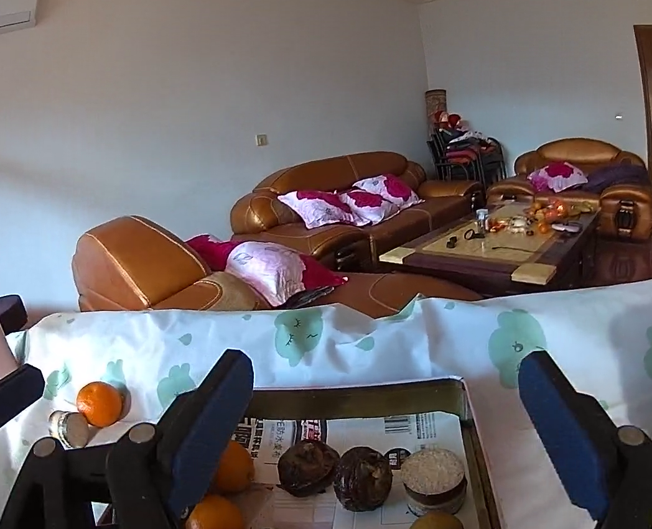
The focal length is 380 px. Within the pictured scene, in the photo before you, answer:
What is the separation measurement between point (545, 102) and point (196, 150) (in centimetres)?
355.6

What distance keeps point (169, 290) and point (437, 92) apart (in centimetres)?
427.0

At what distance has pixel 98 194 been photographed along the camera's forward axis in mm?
2094

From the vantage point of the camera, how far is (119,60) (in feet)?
6.62

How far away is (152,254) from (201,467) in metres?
1.31

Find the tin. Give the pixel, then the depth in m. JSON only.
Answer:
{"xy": [458, 391], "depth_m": 0.234}

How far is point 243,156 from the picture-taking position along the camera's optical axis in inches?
110.65

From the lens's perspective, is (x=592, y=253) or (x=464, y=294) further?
(x=592, y=253)

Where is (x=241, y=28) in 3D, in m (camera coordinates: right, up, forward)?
(-0.751, 1.866, 2.598)

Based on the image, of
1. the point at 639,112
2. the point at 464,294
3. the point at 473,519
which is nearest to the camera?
the point at 473,519

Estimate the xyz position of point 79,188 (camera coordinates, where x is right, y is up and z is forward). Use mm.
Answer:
(-1564, 449, 2003)

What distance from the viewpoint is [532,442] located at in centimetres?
20.7

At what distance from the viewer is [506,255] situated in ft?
4.80

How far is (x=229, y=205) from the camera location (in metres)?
2.78

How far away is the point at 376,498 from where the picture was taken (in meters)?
0.18

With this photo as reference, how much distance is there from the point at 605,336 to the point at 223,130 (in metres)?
2.83

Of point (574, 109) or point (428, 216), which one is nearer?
point (428, 216)

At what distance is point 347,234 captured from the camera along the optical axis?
7.496 feet
